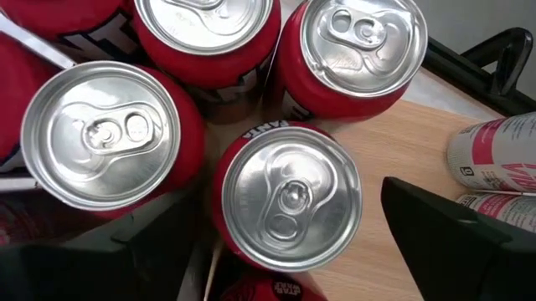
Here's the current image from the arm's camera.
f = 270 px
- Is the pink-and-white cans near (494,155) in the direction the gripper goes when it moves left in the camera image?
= no
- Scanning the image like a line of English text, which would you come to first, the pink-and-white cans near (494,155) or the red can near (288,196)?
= the red can
